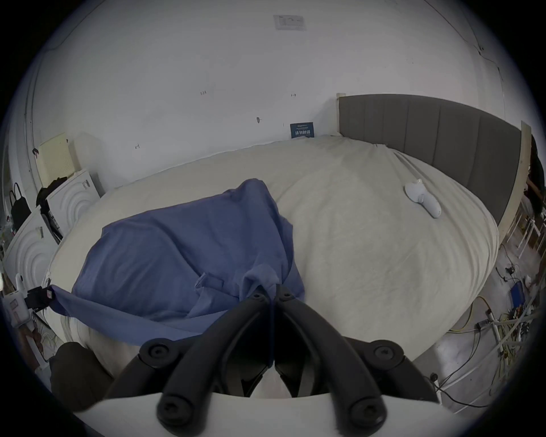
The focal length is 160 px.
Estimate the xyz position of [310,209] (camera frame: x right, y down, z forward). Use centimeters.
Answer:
(7.9, -1.9, 33.8)

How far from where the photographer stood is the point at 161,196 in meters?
0.520

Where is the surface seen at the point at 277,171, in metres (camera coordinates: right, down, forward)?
(0.016, -0.156, 0.518)

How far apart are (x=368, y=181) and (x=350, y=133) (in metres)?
0.695

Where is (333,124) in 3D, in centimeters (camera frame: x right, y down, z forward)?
(47.1, -73.4, 107.2)

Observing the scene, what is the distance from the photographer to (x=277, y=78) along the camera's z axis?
83.8cm

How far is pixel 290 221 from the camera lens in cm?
31.6

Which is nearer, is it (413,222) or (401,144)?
(413,222)

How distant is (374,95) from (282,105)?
0.629 m

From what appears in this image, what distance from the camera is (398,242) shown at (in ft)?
0.760

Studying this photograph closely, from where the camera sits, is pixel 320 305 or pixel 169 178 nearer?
pixel 320 305

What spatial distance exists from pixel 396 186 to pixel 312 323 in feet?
1.525

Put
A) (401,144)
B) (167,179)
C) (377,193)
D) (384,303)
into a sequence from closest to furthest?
1. (384,303)
2. (377,193)
3. (401,144)
4. (167,179)

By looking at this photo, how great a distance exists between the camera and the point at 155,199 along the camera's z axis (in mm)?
511

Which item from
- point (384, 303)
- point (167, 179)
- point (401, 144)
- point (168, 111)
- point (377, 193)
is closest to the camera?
point (384, 303)

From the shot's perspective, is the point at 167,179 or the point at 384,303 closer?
the point at 384,303

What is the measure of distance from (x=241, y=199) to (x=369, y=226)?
10.37 inches

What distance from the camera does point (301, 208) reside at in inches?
13.59

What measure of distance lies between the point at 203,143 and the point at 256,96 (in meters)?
0.501

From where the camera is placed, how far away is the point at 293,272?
0.211 meters

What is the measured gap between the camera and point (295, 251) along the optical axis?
0.257 meters

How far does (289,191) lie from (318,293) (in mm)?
267

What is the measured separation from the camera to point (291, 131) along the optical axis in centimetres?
107.4
